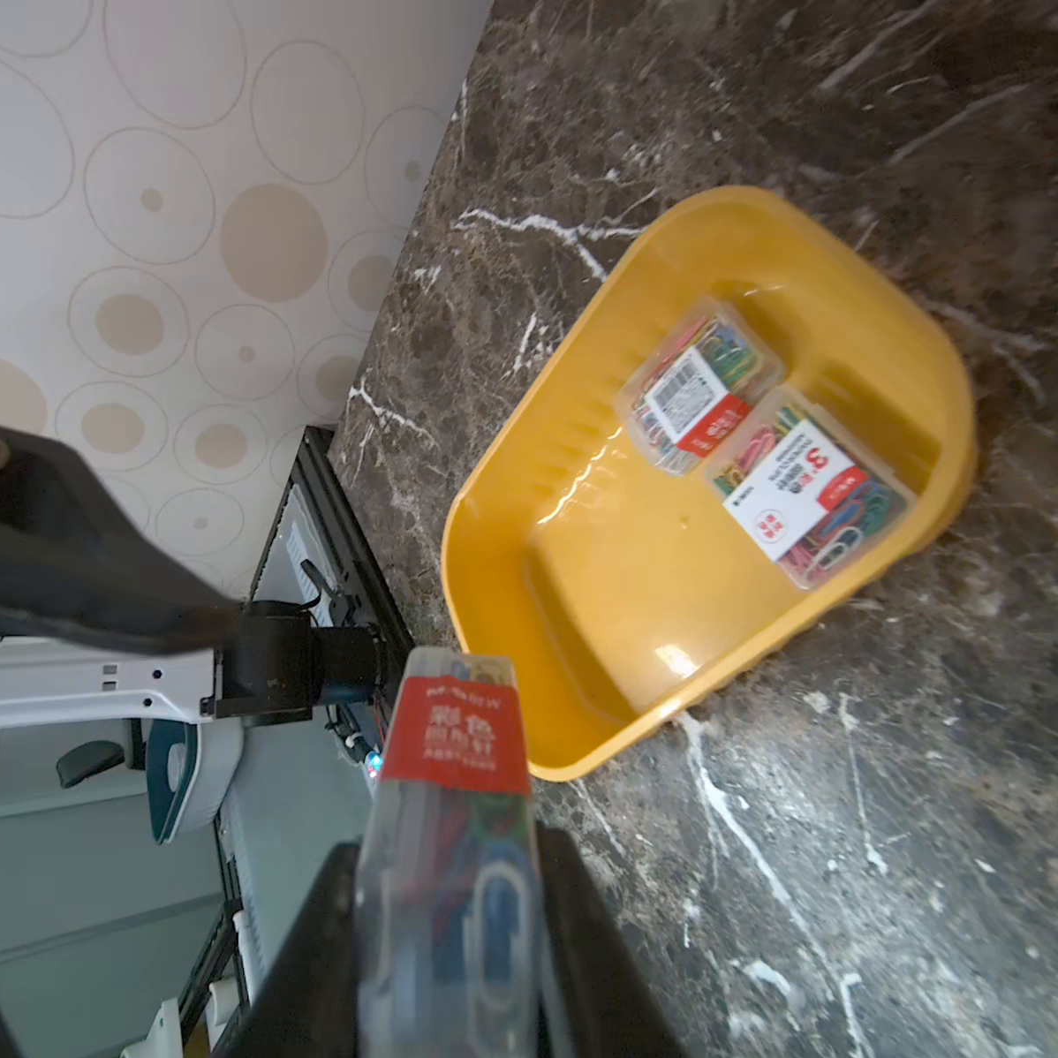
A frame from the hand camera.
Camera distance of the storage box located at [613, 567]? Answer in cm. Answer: 33.6cm
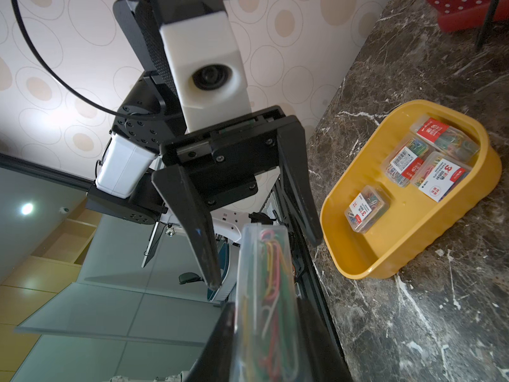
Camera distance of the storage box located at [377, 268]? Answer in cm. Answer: 27.9cm
